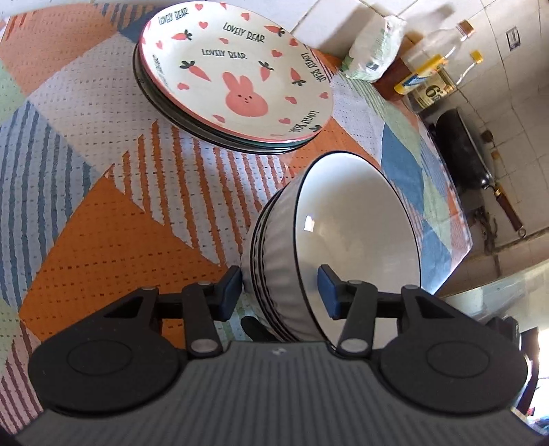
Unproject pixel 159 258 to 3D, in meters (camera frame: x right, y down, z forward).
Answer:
(-0.080, 0.031, 0.161)

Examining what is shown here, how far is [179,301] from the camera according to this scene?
0.290 ft

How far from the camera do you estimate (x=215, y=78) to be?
207mm

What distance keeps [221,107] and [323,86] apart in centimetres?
12.1

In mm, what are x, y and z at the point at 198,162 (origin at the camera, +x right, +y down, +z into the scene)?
(-63, -41, 199)

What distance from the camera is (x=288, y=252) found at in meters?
0.110

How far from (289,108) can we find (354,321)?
221mm

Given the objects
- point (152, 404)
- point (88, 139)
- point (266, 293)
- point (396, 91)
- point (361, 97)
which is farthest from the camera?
point (396, 91)

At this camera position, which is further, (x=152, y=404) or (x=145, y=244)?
(x=145, y=244)

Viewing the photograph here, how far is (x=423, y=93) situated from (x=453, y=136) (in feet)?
0.549

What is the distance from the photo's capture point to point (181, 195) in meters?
0.183

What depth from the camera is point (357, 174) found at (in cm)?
17.3

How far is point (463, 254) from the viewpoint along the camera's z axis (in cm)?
46.1

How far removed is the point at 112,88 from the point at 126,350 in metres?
0.218

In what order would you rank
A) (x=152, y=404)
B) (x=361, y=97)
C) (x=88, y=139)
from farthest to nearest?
(x=361, y=97) → (x=88, y=139) → (x=152, y=404)

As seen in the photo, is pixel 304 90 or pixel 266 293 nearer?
pixel 266 293

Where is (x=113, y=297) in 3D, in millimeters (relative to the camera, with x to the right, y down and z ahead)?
(-106, 55, 135)

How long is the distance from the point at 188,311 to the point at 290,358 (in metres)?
0.040

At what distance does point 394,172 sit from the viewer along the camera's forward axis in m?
0.364

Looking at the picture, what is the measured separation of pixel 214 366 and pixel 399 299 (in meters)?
0.073

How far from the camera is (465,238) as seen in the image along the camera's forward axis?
1.622 ft

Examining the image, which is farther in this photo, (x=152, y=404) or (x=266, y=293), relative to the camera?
(x=266, y=293)

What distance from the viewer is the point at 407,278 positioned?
164 millimetres
